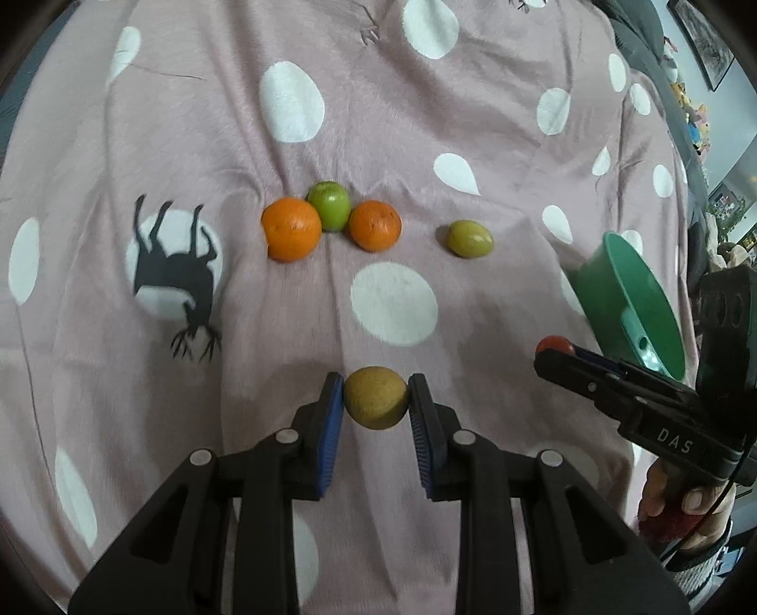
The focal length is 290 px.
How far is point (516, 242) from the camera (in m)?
0.271
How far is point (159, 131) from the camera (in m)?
0.124
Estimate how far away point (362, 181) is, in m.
0.224
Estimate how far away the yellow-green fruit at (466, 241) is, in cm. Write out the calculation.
True size ≈ 3.6 cm
Edges: (463, 219), (470, 259)
Size in pixels = √((470 - 463)² + (259 - 219)²) = 41 px
Depth = focal length · true size / size in pixels = 290 · 3.6 / 41 = 25.5 cm
